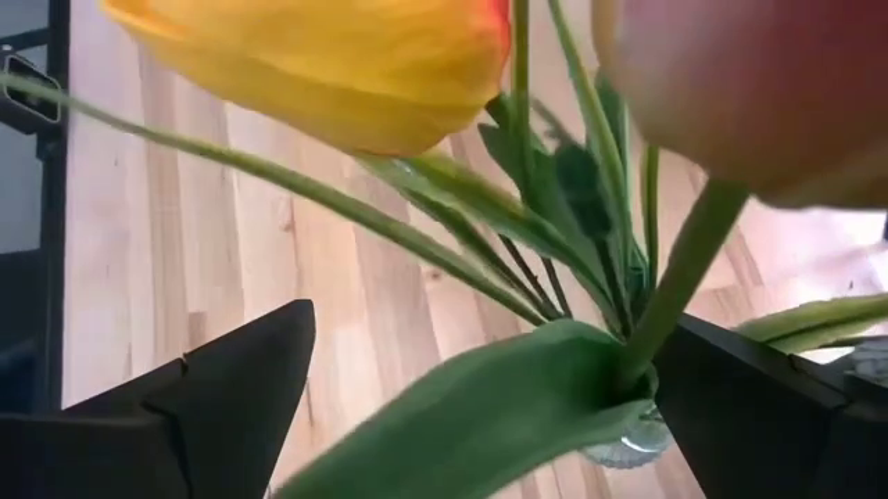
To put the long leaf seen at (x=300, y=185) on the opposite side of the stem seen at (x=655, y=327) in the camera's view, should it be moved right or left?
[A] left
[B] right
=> [B] right
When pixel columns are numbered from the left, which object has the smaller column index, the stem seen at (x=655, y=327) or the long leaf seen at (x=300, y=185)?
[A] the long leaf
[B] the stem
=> [A] the long leaf
